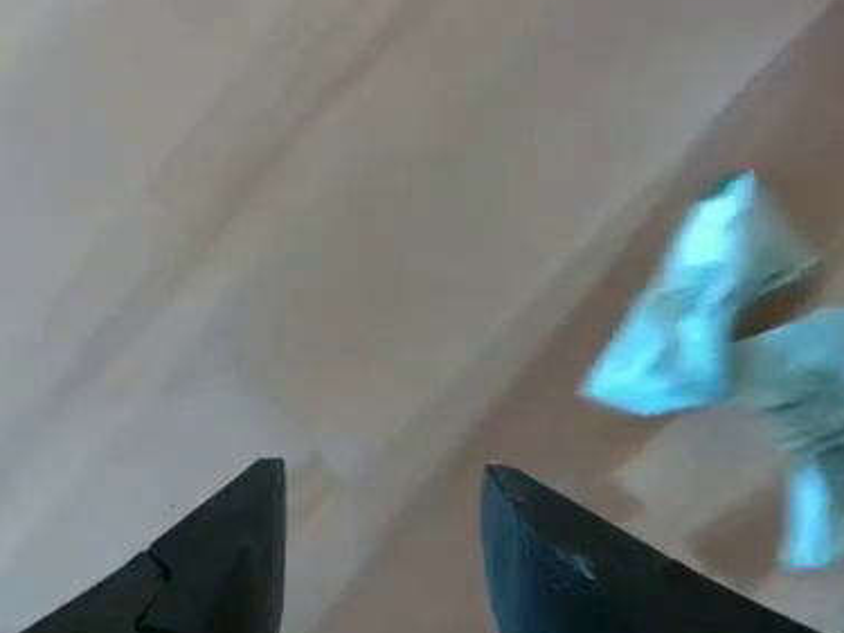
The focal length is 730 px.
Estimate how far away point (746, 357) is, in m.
0.164
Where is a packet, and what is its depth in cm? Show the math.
Position in the image: (739, 255)
Edge pixels: (635, 414), (773, 205)
Size in the image = √((773 − 635)² + (414 − 205)²) = 250 px
Actual size ≈ 5.5 cm
Depth = focal length × actual size / size in the image = 730 × 5.5 / 250 = 16.1 cm
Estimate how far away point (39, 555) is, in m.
0.199
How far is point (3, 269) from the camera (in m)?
0.189
